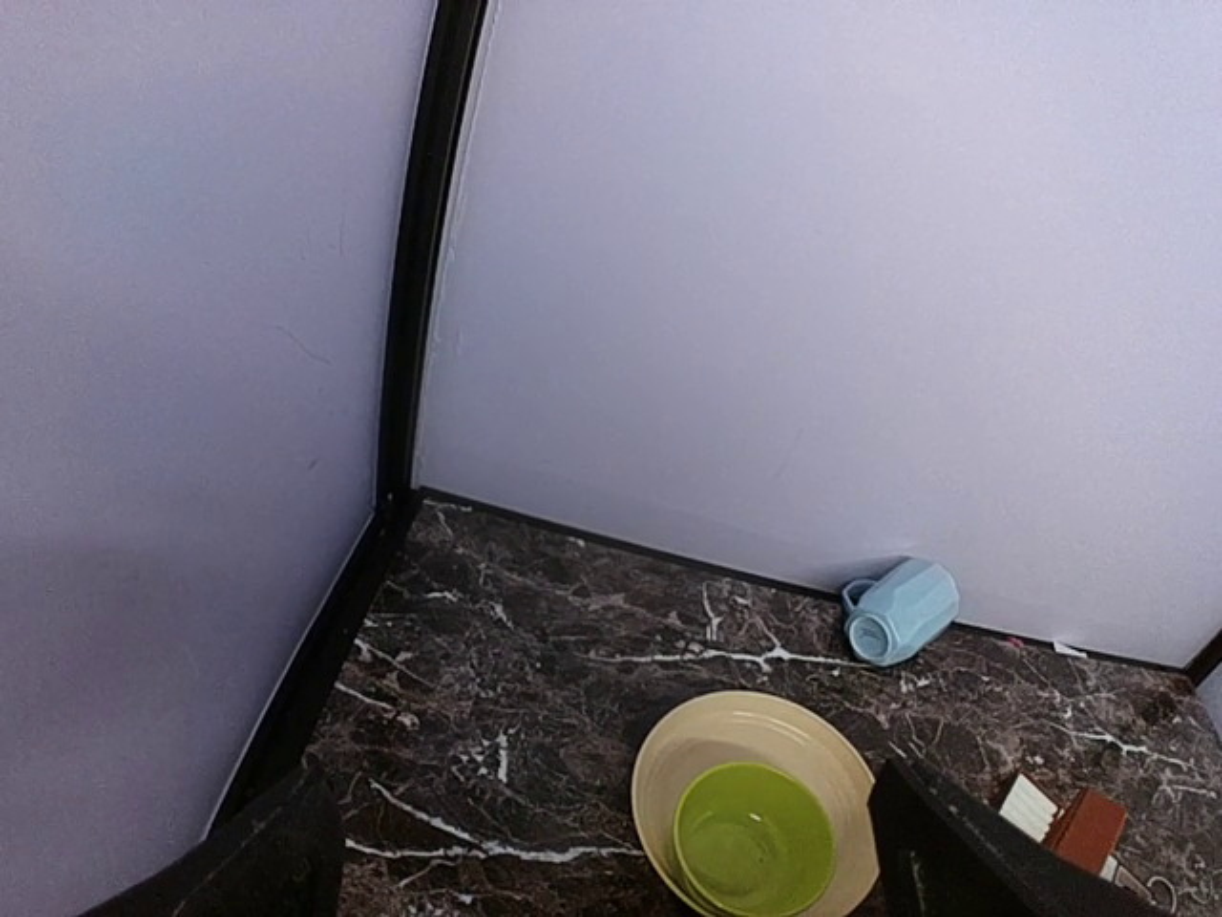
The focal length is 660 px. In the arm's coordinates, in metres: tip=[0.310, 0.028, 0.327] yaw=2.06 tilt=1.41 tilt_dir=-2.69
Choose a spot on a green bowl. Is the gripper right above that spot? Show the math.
Green bowl: pixel (753, 831)
Where the gripper would land: below the image
Gap right in the image ≈ 0.182 m
Gap up in the image ≈ 0.137 m
Image right, in the arm's axes = (cos(yaw), sin(yaw)) = (cos(2.06), sin(2.06)) = (-0.470, 0.883)
Image up, in the arm's axes = (-sin(yaw), cos(yaw)) = (-0.883, -0.470)
Move = gap right * image right + gap up * image up = 0.182 * (-0.470, 0.883) + 0.137 * (-0.883, -0.470) = (-0.207, 0.096) m
Target = tip + move = (0.310, 0.028) + (-0.207, 0.096) = (0.103, 0.124) m
Distance to move = sqrt((-0.207)^2 + 0.096^2) = 0.228 m
Lined up (within 0.02 m)? 0.228 >= 0.02, so no
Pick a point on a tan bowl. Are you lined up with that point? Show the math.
Tan bowl: pixel (711, 730)
Where the gripper would land: below the image
Gap right in the image ≈ 0.163 m
Gap up in the image ≈ 0.225 m
Image right, in the arm's axes = (cos(yaw), sin(yaw)) = (cos(2.06), sin(2.06)) = (-0.470, 0.883)
Image up, in the arm's axes = (-sin(yaw), cos(yaw)) = (-0.883, -0.470)
Move = gap right * image right + gap up * image up = 0.163 * (-0.470, 0.883) + 0.225 * (-0.883, -0.470) = (-0.275, 0.038) m
Target = tip + move = (0.310, 0.028) + (-0.275, 0.038) = (0.035, 0.066) m
Distance to move = sqrt((-0.275)^2 + 0.038^2) = 0.278 m
Lined up (within 0.02 m)? 0.278 >= 0.02, so no
